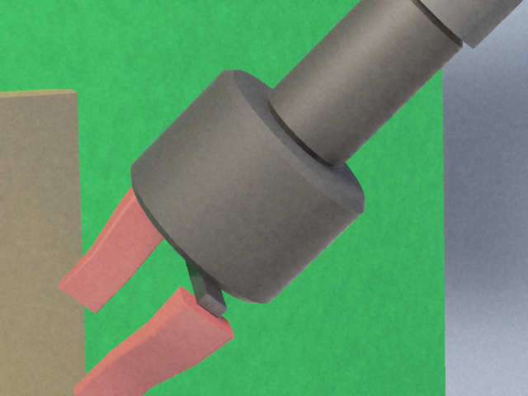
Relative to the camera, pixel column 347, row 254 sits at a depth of 4.78 m.
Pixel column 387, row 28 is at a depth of 0.63 m.
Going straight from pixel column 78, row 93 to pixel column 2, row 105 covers 1.97 m.
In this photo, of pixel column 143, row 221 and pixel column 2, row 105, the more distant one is pixel column 2, row 105.
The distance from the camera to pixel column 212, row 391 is 4.03 m.
